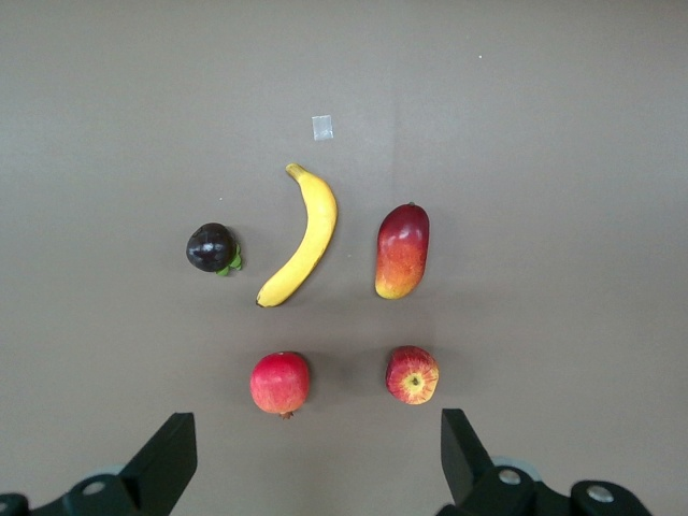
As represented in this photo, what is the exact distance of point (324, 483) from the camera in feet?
2.00

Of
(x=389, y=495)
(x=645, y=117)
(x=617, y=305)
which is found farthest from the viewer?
(x=389, y=495)

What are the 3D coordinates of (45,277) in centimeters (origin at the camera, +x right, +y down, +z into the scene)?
(-41.9, 2.1, 57.3)

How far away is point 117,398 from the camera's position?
23.56 inches

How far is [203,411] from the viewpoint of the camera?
1.959 ft

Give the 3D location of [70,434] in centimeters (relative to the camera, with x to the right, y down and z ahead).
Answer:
(-40.9, 25.5, 61.0)

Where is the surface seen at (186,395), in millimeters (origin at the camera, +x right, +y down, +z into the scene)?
(-230, 190, 594)

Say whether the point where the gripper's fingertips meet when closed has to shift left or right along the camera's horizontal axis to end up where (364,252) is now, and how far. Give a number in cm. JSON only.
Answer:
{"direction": "right", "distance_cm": 3.4}

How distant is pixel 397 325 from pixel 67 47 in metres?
0.56

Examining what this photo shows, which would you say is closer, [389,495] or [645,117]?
[645,117]

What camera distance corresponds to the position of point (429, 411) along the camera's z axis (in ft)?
1.92

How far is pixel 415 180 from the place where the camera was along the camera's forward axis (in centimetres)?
53.7

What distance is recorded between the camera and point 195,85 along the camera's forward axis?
52.8cm

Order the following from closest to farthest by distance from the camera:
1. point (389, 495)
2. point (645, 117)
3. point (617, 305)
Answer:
point (645, 117)
point (617, 305)
point (389, 495)

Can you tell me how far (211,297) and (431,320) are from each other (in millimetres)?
302

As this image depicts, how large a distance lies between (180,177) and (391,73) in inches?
11.96

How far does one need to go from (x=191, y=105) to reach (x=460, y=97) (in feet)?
1.12

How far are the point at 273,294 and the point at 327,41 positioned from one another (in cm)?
32.3

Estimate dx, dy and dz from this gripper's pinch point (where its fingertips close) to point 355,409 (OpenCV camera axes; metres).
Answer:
(0.022, 0.145, 0.424)

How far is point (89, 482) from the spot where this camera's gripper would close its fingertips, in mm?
82

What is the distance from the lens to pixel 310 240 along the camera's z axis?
52.1cm

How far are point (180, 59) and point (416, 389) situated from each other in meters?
0.51

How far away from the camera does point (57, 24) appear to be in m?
0.52

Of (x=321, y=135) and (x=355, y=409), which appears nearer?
(x=321, y=135)

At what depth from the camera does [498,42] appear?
1.668ft

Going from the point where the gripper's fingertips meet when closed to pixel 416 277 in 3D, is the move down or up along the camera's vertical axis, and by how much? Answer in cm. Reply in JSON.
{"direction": "up", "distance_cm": 4.4}

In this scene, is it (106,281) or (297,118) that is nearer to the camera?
(297,118)
